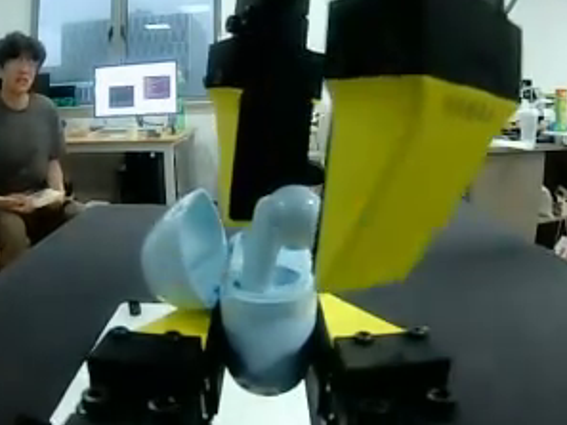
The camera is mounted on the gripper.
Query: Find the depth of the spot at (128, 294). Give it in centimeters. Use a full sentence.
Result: From the viewpoint of this photo, the spot at (128, 294) is 38.1 cm away.
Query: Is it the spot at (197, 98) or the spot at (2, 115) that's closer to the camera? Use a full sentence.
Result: In this photo, of the spot at (197, 98) and the spot at (2, 115), the one closer to the camera is the spot at (2, 115).
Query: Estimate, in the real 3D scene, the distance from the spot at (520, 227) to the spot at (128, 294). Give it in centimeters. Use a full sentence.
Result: The spot at (520, 227) and the spot at (128, 294) are 156.0 cm apart.
